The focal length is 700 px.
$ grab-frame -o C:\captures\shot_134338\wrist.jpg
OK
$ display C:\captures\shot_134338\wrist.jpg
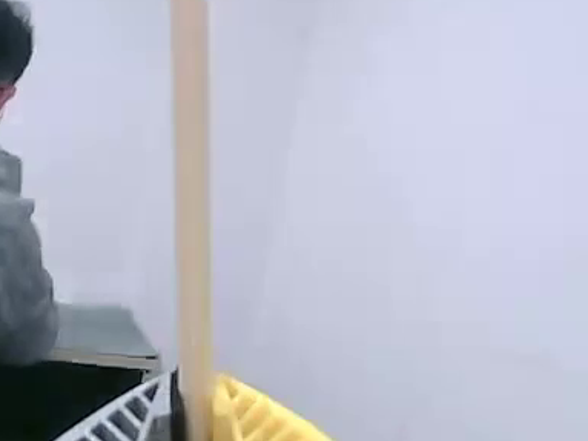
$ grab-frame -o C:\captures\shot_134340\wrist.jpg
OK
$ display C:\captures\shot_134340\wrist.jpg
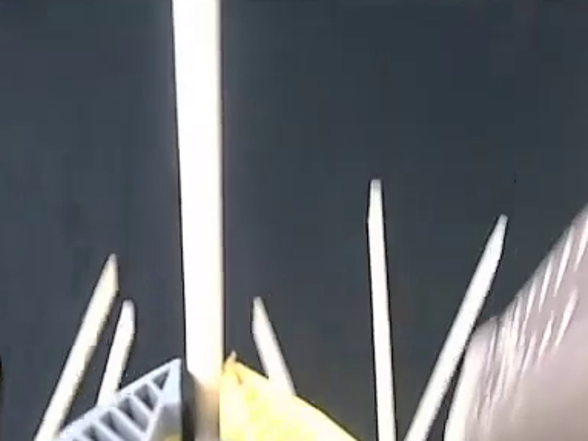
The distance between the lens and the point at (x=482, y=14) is 1.3 ft.
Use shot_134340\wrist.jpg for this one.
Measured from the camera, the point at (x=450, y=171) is 1.2 ft away.
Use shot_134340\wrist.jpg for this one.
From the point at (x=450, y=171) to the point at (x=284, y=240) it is 0.3 ft.
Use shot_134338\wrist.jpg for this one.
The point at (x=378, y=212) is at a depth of 4.6 ft.
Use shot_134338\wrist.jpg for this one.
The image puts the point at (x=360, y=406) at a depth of 4.5 ft.
